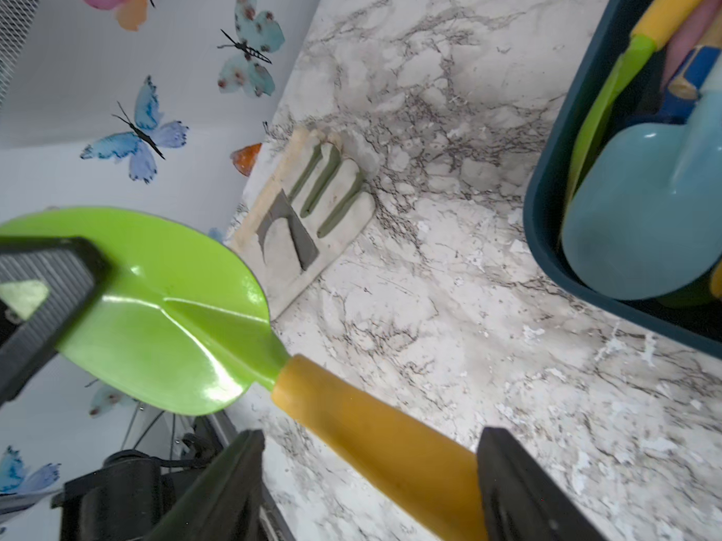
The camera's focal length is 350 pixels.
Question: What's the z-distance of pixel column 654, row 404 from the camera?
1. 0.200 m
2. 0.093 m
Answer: 1

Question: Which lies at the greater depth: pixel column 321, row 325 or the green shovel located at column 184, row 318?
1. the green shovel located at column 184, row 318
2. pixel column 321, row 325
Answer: 2

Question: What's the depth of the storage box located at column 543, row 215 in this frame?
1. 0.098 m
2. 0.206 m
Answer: 2

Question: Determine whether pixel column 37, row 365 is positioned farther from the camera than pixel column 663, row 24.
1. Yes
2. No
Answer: 2

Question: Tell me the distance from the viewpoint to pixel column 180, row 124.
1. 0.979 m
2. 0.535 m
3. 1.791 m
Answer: 2

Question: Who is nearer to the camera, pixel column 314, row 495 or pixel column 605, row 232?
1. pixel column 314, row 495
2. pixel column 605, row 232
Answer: 2

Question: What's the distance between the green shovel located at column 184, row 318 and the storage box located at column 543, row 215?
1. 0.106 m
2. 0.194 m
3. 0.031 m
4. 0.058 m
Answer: 2

